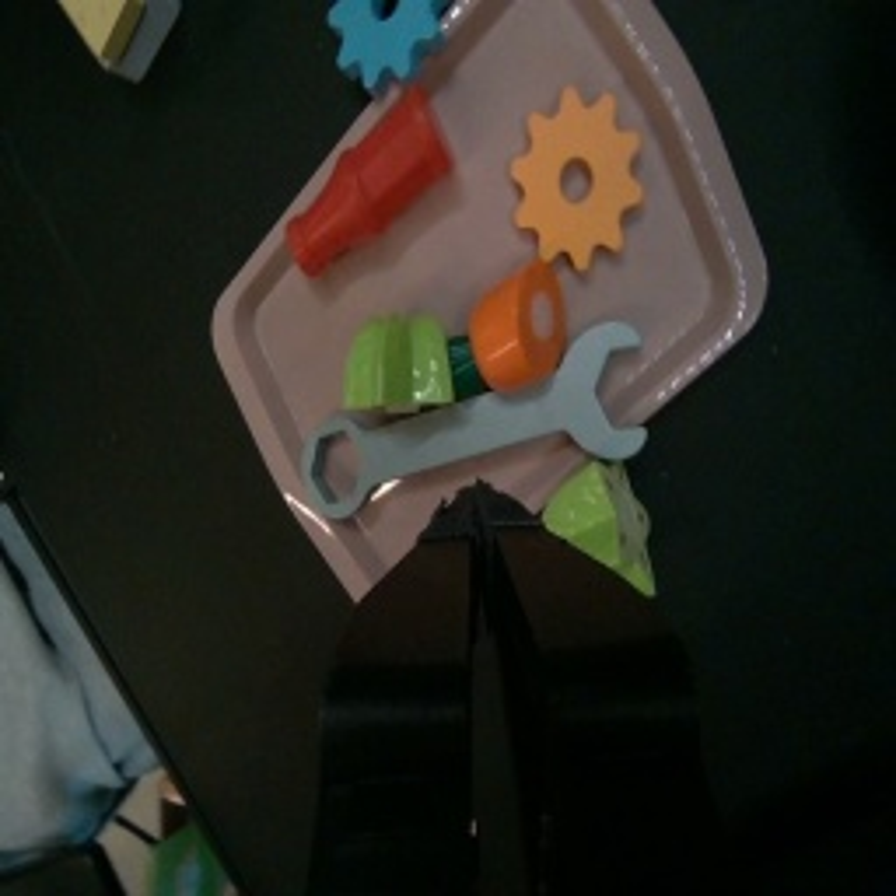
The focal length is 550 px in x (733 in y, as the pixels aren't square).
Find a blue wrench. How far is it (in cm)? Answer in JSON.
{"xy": [474, 428], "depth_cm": 23.8}
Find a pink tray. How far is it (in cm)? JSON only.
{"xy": [719, 246], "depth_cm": 21.2}
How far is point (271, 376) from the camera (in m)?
0.276
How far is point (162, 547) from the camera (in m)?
0.303
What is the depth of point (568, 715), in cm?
7.1
